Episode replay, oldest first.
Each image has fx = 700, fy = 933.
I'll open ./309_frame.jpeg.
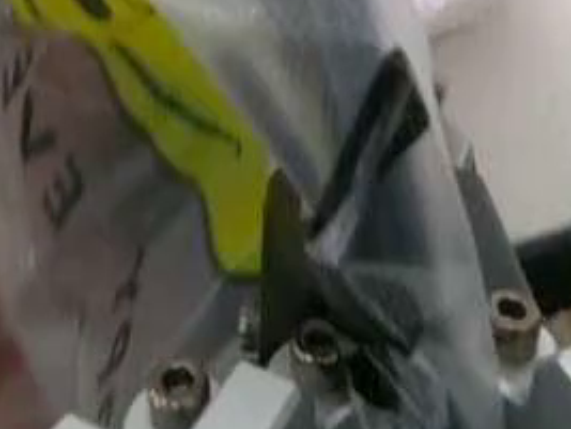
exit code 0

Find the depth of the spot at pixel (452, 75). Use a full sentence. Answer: The estimated depth of the spot at pixel (452, 75) from the camera is 41.1 cm.
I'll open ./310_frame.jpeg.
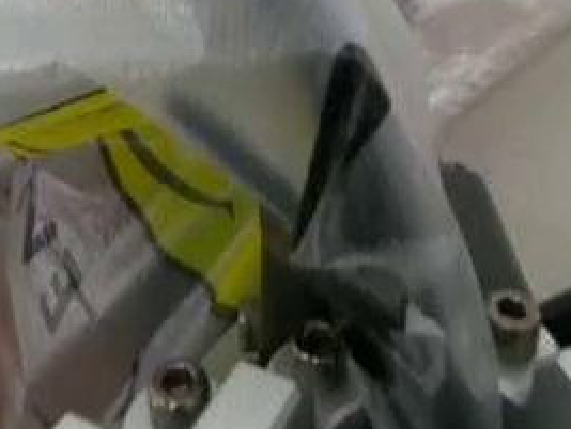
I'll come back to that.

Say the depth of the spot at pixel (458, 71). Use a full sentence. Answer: Looking through the camera, the spot at pixel (458, 71) is about 34.1 cm away.
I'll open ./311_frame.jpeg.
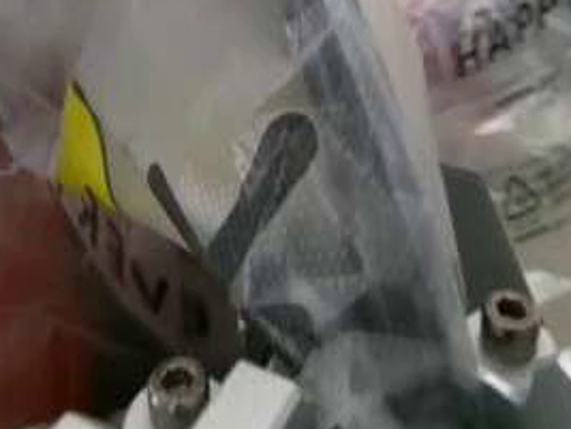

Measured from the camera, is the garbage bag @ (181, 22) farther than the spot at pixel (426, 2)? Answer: No.
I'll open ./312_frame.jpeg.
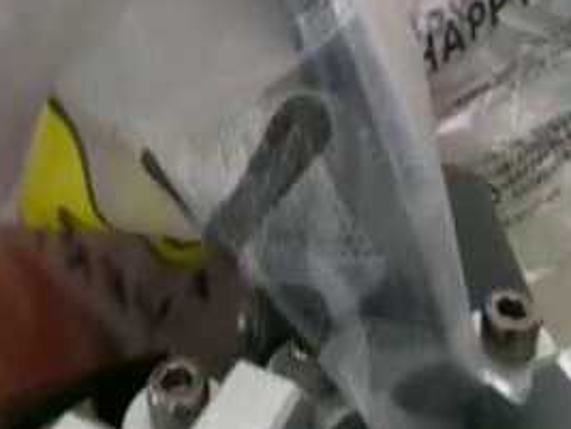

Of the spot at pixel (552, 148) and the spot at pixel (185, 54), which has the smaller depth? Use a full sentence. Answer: Looking at the spot at pixel (552, 148) and the spot at pixel (185, 54), what sits nearer the lens is the spot at pixel (185, 54).
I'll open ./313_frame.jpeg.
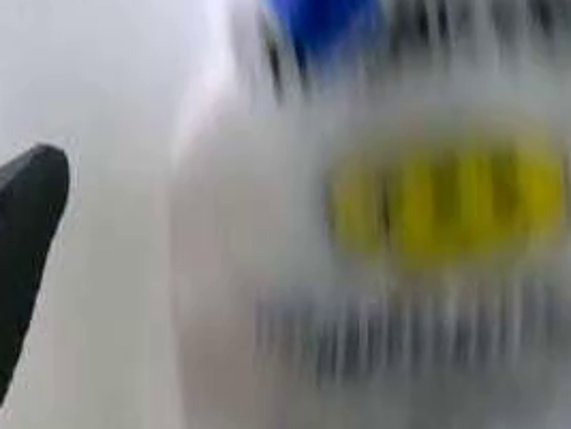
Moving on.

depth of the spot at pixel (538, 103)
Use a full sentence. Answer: In camera coordinates, the spot at pixel (538, 103) has a depth of 39.7 cm.
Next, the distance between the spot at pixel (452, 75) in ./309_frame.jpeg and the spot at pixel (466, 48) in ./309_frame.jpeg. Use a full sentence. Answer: The distance separating the spot at pixel (452, 75) in ./309_frame.jpeg and the spot at pixel (466, 48) in ./309_frame.jpeg is roughly 1.6 cm.
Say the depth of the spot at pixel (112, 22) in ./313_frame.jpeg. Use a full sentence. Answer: Seen from the camera, the spot at pixel (112, 22) in ./313_frame.jpeg lies at a depth of 51.1 cm.
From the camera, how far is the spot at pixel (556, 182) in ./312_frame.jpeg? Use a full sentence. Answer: Measured from the camera, the spot at pixel (556, 182) in ./312_frame.jpeg is 35.3 cm away.
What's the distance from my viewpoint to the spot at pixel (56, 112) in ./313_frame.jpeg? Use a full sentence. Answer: Seen from the camera, the spot at pixel (56, 112) in ./313_frame.jpeg lies at a depth of 54.8 cm.
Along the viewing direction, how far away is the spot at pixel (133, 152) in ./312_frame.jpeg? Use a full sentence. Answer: The depth of the spot at pixel (133, 152) in ./312_frame.jpeg is 12.0 cm.
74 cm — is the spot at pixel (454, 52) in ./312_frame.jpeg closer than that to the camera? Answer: Yes.
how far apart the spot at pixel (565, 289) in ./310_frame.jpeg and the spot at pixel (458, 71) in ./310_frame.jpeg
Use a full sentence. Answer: The direct distance between the spot at pixel (565, 289) in ./310_frame.jpeg and the spot at pixel (458, 71) in ./310_frame.jpeg works out to 15.9 cm.
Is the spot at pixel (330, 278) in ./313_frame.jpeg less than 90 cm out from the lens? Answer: Yes.
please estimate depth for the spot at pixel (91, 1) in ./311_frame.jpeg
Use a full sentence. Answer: The photo places the spot at pixel (91, 1) in ./311_frame.jpeg at a depth of 11.3 cm.
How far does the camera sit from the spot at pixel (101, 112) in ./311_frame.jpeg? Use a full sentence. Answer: The z-distance from the camera to the spot at pixel (101, 112) in ./311_frame.jpeg is 12.3 cm.
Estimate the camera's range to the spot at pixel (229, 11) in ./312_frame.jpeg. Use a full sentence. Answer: The camera sees the spot at pixel (229, 11) in ./312_frame.jpeg at a depth of 9.7 cm.
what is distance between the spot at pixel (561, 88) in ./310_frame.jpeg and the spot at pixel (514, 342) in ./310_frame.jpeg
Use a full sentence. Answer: The segment joining the spot at pixel (561, 88) in ./310_frame.jpeg and the spot at pixel (514, 342) in ./310_frame.jpeg has a length of 31.8 cm.
